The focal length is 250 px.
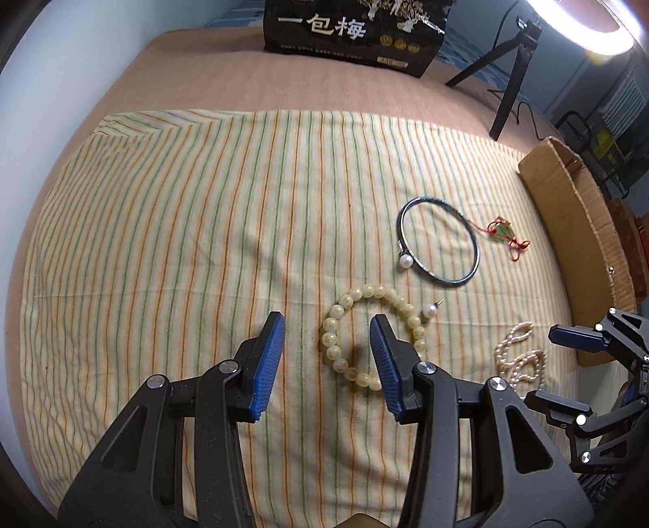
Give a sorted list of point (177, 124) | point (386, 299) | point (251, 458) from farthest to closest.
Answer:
point (177, 124) > point (386, 299) > point (251, 458)

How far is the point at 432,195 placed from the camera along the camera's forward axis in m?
0.18

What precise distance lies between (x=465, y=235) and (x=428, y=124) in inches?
4.99

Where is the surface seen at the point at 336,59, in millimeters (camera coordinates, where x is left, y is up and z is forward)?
(-16, 261, 257)

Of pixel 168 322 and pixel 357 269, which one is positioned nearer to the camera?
pixel 168 322

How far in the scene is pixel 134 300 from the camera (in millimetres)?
111

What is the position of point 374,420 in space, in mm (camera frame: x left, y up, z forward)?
(-27, -88, 113)

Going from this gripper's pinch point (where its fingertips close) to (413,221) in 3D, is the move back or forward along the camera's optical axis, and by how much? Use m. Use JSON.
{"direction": "forward", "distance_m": 0.034}

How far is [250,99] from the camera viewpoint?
7.53 inches

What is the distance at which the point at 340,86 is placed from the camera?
0.735 ft

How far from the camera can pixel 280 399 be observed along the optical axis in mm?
110

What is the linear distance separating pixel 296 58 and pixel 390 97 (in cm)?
13.1

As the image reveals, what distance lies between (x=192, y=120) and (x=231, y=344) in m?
0.18

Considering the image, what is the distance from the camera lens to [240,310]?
0.12 m

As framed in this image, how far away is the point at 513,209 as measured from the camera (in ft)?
0.64

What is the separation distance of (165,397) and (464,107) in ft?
1.37

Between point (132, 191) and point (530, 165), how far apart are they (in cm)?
38.2

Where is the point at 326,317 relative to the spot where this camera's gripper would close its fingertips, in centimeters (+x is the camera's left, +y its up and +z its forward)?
(-0.1, 0.2, -0.1)

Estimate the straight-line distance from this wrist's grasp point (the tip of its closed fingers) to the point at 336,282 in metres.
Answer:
0.02

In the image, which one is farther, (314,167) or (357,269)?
(314,167)

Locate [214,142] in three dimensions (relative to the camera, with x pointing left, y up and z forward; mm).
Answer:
(83, 85, 160)

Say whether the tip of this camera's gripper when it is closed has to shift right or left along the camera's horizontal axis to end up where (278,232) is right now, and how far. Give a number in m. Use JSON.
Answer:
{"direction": "left", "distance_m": 0.026}

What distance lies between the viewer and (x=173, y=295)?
0.385 feet

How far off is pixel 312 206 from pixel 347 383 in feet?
0.34

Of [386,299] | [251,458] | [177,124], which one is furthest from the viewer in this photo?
[177,124]

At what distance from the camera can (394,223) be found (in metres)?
0.16

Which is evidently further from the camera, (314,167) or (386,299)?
(314,167)
